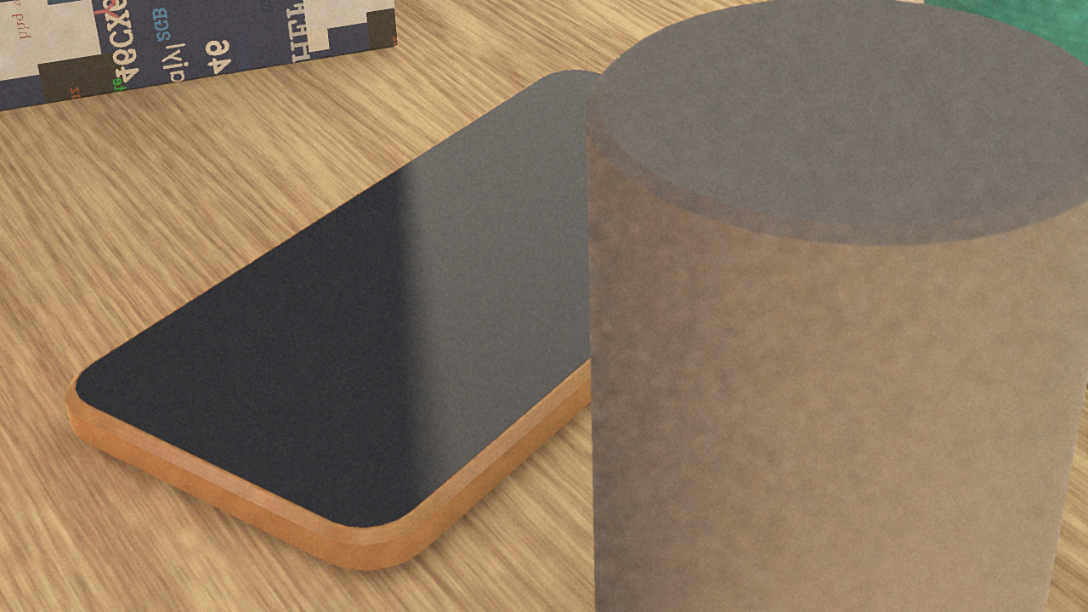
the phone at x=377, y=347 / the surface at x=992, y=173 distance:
14 cm.
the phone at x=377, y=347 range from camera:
28 cm.
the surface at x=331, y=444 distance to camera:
26 cm.
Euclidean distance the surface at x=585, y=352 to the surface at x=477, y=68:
13 cm.
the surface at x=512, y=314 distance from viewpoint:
29 cm.
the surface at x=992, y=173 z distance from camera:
17 cm.
